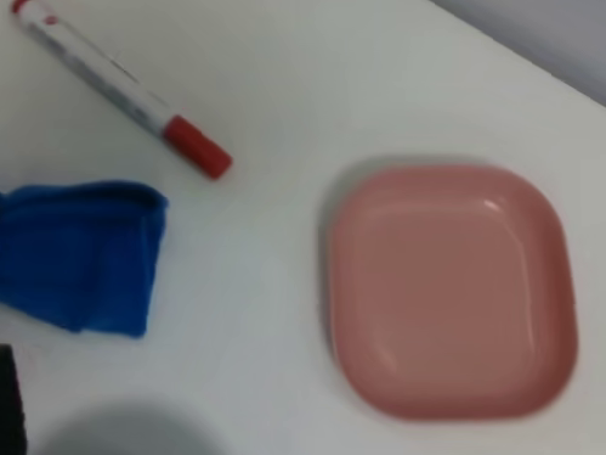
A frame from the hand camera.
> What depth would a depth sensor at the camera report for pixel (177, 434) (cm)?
about 36.2 cm
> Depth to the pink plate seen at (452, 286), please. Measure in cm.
about 39.7 cm
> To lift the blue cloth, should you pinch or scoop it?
Pinch
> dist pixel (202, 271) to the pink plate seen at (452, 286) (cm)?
about 13.3 cm
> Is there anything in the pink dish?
No, the dish is empty.
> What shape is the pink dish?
Square
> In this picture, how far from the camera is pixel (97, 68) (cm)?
about 39.5 cm
